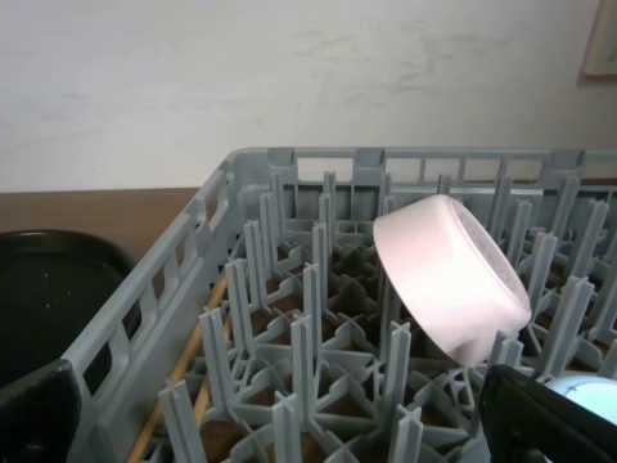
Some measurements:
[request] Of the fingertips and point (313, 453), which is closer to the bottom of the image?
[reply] point (313, 453)
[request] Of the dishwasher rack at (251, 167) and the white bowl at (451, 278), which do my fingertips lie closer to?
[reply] the white bowl
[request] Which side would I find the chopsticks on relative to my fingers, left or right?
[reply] left
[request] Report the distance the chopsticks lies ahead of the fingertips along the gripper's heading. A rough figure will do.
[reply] about 7 inches
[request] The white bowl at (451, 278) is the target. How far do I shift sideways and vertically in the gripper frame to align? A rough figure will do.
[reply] right by 4 inches, down by 2 inches
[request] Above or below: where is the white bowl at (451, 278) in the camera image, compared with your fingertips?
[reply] above
